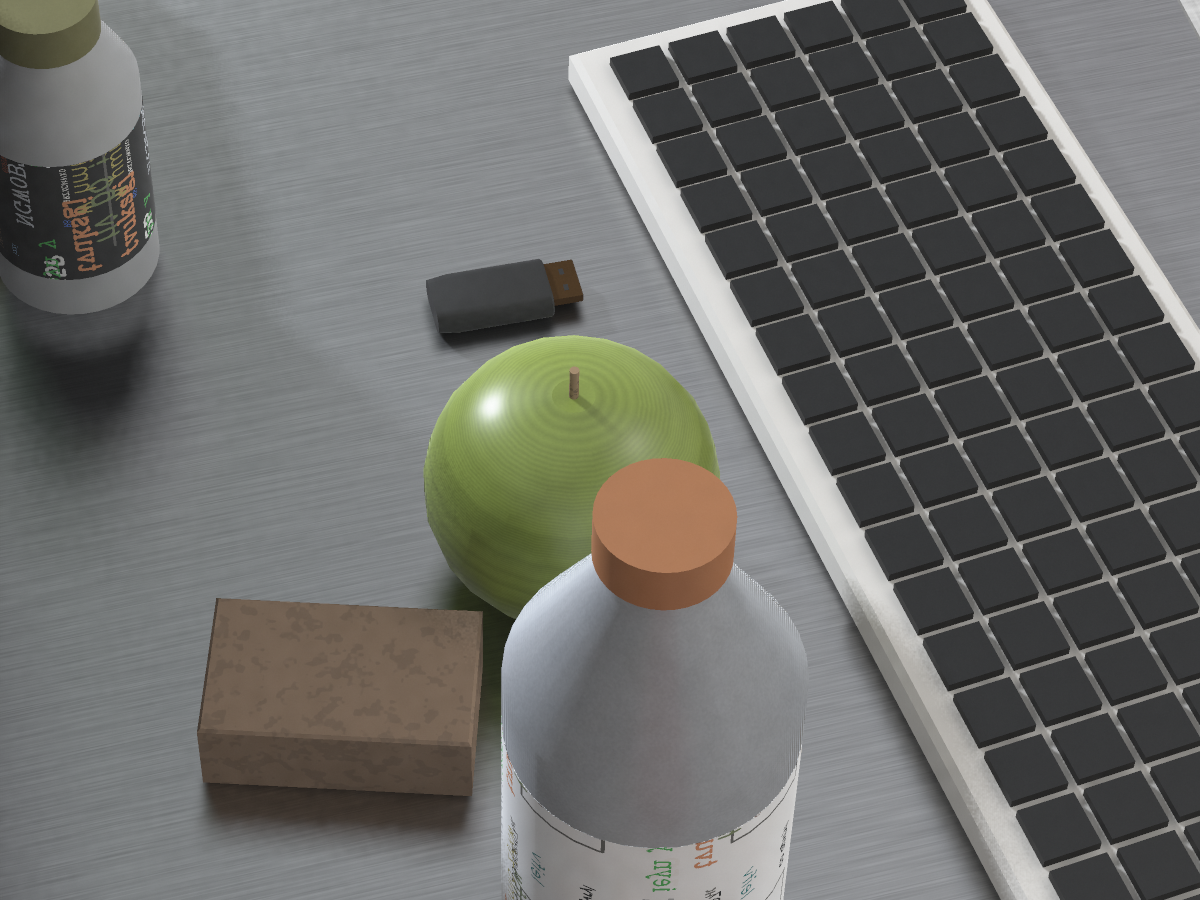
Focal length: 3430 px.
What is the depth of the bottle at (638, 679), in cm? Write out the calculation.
True size ≈ 6.7 cm
Edges: (502, 679), (808, 679)
Size in the image = 808 - 502 = 306 px
Depth = focal length * true size / size in the image = 3430 * 6.7 / 306 = 75.1 cm
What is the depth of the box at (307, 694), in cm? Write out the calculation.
True size ≈ 7.1 cm
Edges: (203, 689), (479, 703)
Size in the image = sqrt((479 - 203)^2 + (703 - 689)^2) = 276 px
Depth = focal length * true size / size in the image = 3430 * 7.1 / 276 = 88.2 cm
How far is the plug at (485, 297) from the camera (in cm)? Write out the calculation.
True size ≈ 4.4 cm
Edges: (430, 307), (579, 282)
Size in the image = sqrt((579 - 430)^2 + (307 - 282)^2) = 151 px
Depth = focal length * true size / size in the image = 3430 * 4.4 / 151 = 99.9 cm
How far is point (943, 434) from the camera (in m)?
0.943
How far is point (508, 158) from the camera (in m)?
1.028
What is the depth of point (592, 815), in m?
0.742
